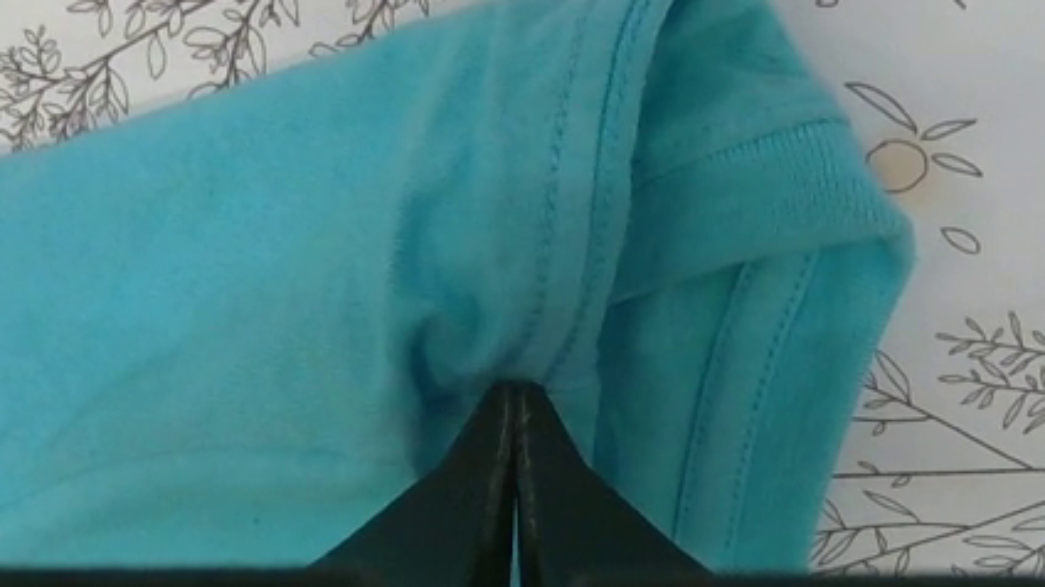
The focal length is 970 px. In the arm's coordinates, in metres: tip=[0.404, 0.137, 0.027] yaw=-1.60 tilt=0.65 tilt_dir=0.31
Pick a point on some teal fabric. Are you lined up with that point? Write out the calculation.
Teal fabric: at (181, 334)
Going straight down, the gripper lands at: (536, 374)
Error right in the image ≈ -0.057 m
Error up in the image ≈ 0.007 m
Image right, in the arm's axes = (cos(yaw), sin(yaw)) = (cos(-1.60), sin(-1.60)) = (-0.029, -1.000)
Image up, in the arm's axes = (-sin(yaw), cos(yaw)) = (1.000, -0.029)
Move = error right × image right + error up × image up = -0.057 × (-0.029, -1.000) + 0.007 × (1.000, -0.029) = (0.009, 0.057) m
New position = tip + move = (0.404, 0.137) + (0.009, 0.057) = (0.413, 0.194) m
Distance to move = √(0.009² + 0.057²) = 0.058 m
Lined up (within 0.02 m)? 0.058 ≥ 0.02, so no
